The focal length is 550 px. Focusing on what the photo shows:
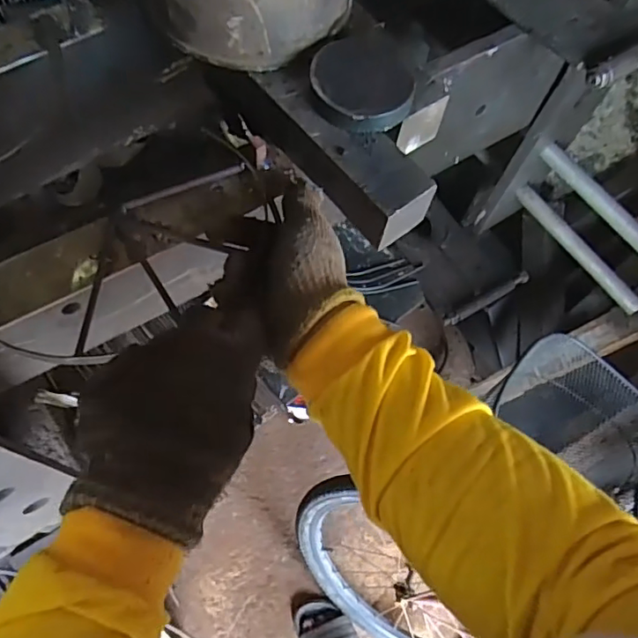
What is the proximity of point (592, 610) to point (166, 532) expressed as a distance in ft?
0.679

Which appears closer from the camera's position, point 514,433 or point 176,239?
point 514,433

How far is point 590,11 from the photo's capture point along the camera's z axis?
1.791 feet

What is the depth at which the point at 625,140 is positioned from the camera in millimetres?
1024

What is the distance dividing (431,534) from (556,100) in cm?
58.6

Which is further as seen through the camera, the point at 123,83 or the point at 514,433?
the point at 123,83

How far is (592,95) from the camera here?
27.40 inches

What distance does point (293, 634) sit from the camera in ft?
3.811

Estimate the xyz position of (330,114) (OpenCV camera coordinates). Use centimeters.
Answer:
(0.8, -15.6, 42.4)

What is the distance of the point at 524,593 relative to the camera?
0.909ft

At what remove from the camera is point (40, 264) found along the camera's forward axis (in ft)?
1.302

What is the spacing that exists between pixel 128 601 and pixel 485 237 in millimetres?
1173

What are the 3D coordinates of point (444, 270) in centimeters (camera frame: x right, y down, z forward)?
(24.0, -9.2, 106.0)

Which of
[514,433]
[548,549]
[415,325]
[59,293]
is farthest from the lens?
[415,325]

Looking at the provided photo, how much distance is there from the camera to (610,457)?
0.888 metres

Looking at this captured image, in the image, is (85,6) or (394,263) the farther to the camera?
(394,263)

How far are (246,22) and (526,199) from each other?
59.3 cm

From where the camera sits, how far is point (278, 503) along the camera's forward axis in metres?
1.255

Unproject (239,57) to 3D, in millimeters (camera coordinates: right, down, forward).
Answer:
(-61, -199, 423)

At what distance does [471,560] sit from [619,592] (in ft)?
0.235

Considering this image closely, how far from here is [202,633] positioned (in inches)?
45.57

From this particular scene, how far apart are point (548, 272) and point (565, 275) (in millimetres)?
34

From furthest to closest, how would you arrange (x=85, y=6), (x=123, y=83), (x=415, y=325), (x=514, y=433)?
(x=415, y=325) > (x=123, y=83) > (x=85, y=6) > (x=514, y=433)
